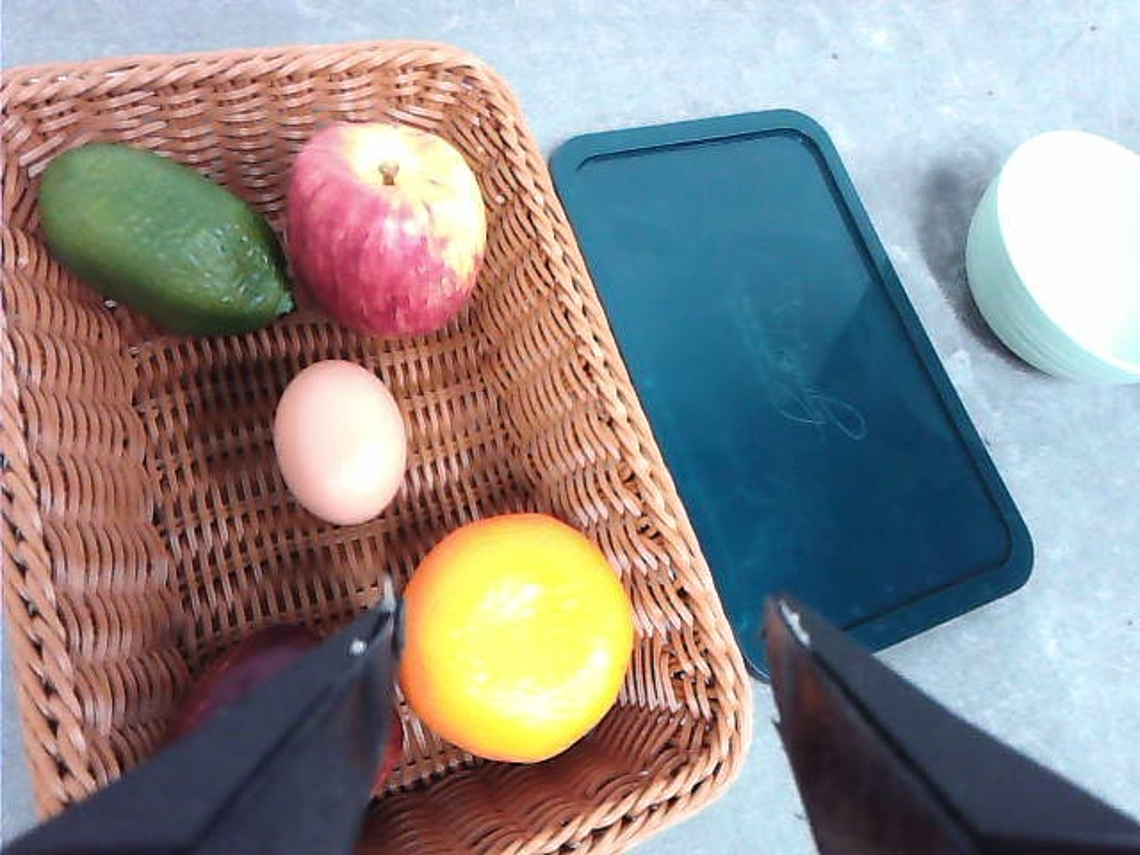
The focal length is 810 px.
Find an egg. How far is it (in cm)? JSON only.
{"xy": [339, 423], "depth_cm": 27.3}
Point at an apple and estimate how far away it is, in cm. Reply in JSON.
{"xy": [385, 218], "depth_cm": 26.9}
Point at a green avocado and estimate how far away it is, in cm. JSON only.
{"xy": [136, 223], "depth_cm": 26.5}
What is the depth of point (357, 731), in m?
0.102
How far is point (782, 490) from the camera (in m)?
0.367
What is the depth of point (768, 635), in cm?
12.3
